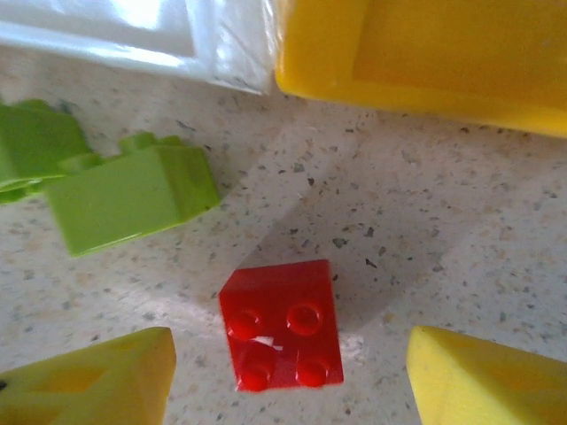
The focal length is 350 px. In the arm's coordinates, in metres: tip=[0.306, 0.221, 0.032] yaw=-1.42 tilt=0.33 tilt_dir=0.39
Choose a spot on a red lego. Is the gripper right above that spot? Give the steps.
Red lego: at (283, 336)
Going straight down, the gripper lands at: (290, 341)
Error right in the picture ≈ -0.002 m
Error up in the picture ≈ 0.001 m
Picture right, in the arm's axes = (cos(yaw), sin(yaw)) = (cos(-1.42), sin(-1.42)) = (0.150, -0.989)
Picture up, in the arm's axes = (-sin(yaw), cos(yaw)) = (0.989, 0.150)
Move = error right × picture right + error up × picture up = -0.002 × (0.150, -0.989) + 0.001 × (0.989, 0.150) = (0.001, 0.002) m
Goal = tip + move = (0.306, 0.221) + (0.001, 0.002) = (0.307, 0.223) m
Distance to move = √(0.001² + 0.002²) = 0.002 m
Lined up (within 0.02 m)? 0.002 < 0.02, so yes
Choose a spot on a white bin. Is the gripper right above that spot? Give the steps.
White bin: at (133, 35)
Going straight down, the gripper lands at: (290, 341)
Error right in the picture ≈ -0.030 m
Error up in the picture ≈ 0.074 m
Picture right, in the arm's axes = (cos(yaw), sin(yaw)) = (cos(-1.42), sin(-1.42)) = (0.150, -0.989)
Picture up, in the arm's axes = (-sin(yaw), cos(yaw)) = (0.989, 0.150)
Move = error right × picture right + error up × picture up = -0.030 × (0.150, -0.989) + 0.074 × (0.989, 0.150) = (0.069, 0.041) m
Goal = tip + move = (0.306, 0.221) + (0.069, 0.041) = (0.375, 0.262) m
Distance to move = √(0.069² + 0.041²) = 0.080 m
Lined up (within 0.02 m)? 0.080 ≥ 0.02, so no
